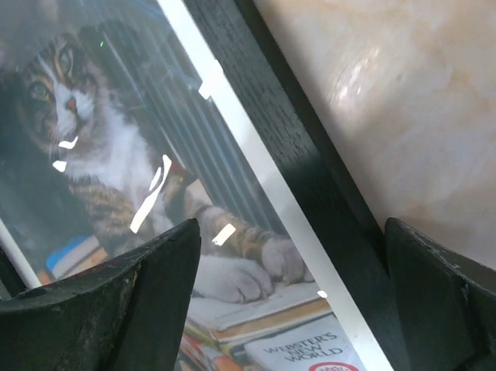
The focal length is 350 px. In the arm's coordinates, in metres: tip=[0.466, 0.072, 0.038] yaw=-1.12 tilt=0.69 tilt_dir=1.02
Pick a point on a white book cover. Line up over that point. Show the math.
White book cover: pixel (312, 348)
Going straight down, the gripper lands at: (303, 217)
Error right in the image ≈ 0.003 m
Error up in the image ≈ -0.079 m
Image right, in the arm's axes = (cos(yaw), sin(yaw)) = (cos(-1.12), sin(-1.12)) = (0.436, -0.900)
Image up, in the arm's axes = (-sin(yaw), cos(yaw)) = (0.900, 0.436)
Move = error right · image right + error up · image up = 0.003 · (0.436, -0.900) + (-0.079) · (0.900, 0.436) = (-0.070, -0.037) m
New position = tip + move = (0.466, 0.072) + (-0.070, -0.037) = (0.396, 0.035) m
Distance to move = √((-0.070)² + (-0.037)²) = 0.079 m
Lined up already (within 0.02 m)? 0.079 ≥ 0.02, so no
